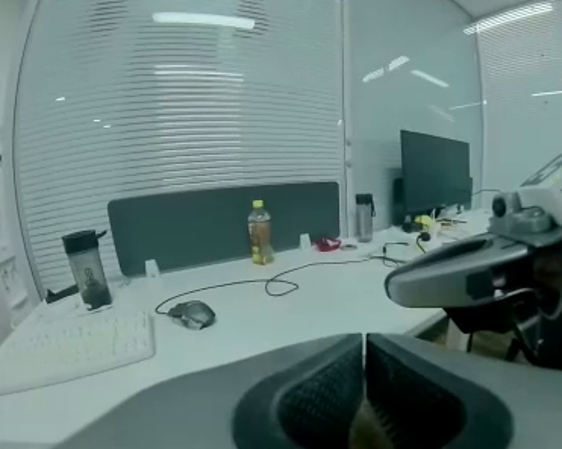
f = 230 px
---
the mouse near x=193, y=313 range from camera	47.7 cm
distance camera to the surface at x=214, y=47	72.5 cm
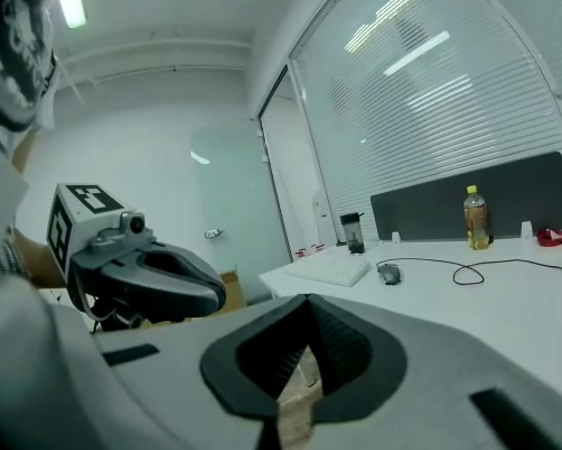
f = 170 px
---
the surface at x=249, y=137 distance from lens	201.7 cm
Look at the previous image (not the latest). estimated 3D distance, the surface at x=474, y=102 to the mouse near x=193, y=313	200.3 cm
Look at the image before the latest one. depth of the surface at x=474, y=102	112.7 cm
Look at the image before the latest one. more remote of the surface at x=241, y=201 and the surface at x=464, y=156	The surface at x=464, y=156
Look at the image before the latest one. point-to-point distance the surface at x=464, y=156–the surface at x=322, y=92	89.9 cm
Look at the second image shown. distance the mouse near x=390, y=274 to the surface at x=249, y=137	217.3 cm
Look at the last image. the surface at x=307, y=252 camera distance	230.5 cm
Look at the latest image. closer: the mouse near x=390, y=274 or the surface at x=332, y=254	The mouse near x=390, y=274
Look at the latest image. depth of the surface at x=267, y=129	207.2 cm
